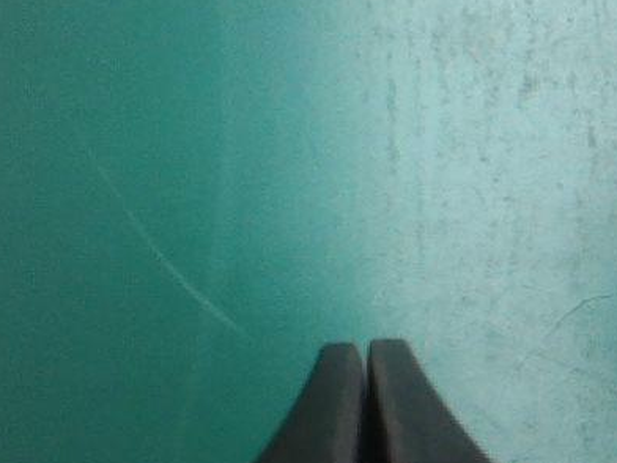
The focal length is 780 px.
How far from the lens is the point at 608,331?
0.981 feet

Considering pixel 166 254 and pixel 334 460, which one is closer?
pixel 334 460

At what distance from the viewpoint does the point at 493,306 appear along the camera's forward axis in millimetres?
303

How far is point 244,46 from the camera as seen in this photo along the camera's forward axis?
32.5cm

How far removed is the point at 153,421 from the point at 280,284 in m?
0.069

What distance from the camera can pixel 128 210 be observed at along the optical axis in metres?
0.316

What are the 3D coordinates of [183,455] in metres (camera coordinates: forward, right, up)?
(0.300, -0.046, -0.084)

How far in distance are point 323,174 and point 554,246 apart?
0.318 ft

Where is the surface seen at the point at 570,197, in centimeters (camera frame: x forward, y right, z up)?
(30.8, 10.5, 1.4)

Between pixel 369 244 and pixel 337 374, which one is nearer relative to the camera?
pixel 337 374

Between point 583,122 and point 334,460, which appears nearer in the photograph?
point 334,460

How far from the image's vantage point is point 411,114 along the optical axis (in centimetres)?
31.6

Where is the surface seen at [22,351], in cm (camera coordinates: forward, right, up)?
(30.9, -10.8, -4.6)

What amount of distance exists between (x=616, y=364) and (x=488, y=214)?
7.5 centimetres

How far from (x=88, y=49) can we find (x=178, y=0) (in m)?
0.042

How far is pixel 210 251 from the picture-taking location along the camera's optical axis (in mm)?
312

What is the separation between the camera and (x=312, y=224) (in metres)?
0.311

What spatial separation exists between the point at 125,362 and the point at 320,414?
0.225 m

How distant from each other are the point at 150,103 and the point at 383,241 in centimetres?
11.1

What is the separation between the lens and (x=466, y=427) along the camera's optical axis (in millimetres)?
296

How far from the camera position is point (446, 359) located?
30.0 centimetres
